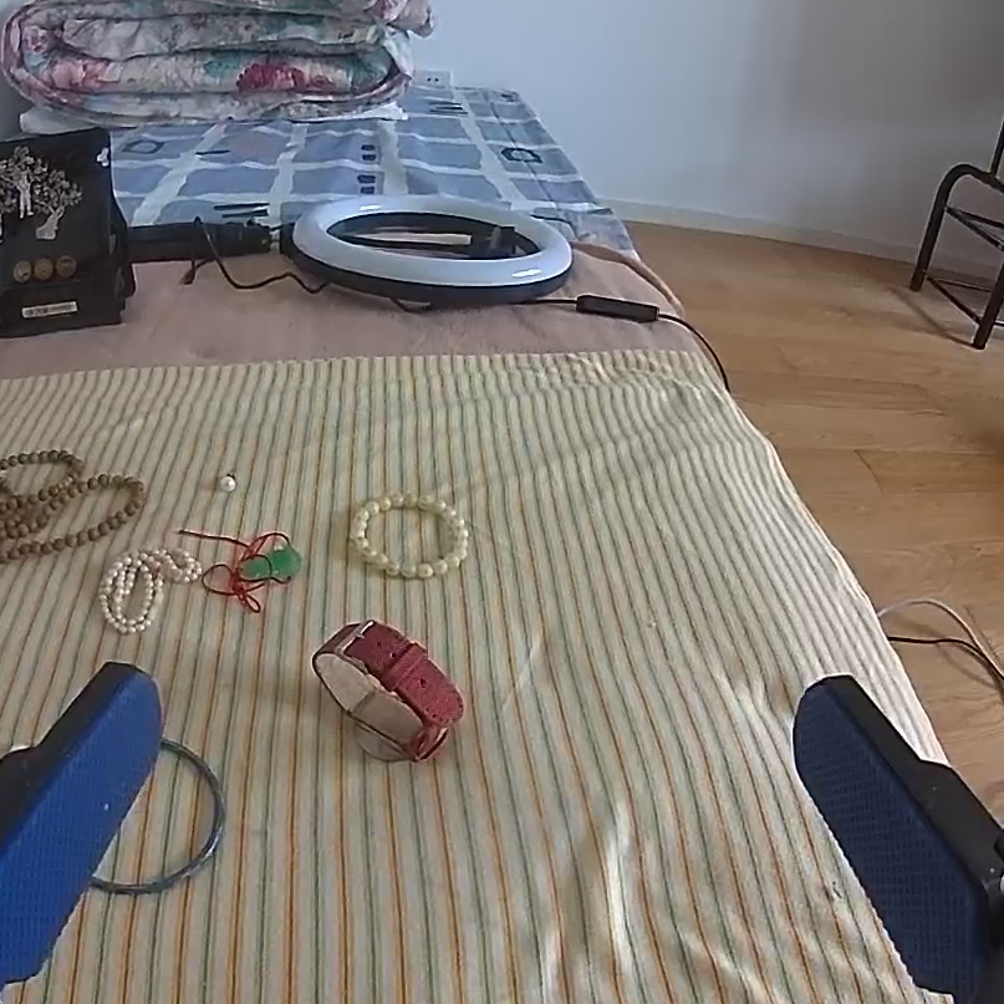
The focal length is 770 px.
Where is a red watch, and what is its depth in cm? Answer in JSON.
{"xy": [385, 681], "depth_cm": 26.0}
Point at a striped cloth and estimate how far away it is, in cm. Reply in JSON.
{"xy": [585, 951], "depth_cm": 22.5}
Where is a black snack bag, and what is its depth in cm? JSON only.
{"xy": [4, 237], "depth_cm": 50.6}
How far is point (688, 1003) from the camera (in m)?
0.207
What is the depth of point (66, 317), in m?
0.536
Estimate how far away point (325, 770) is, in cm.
27.8
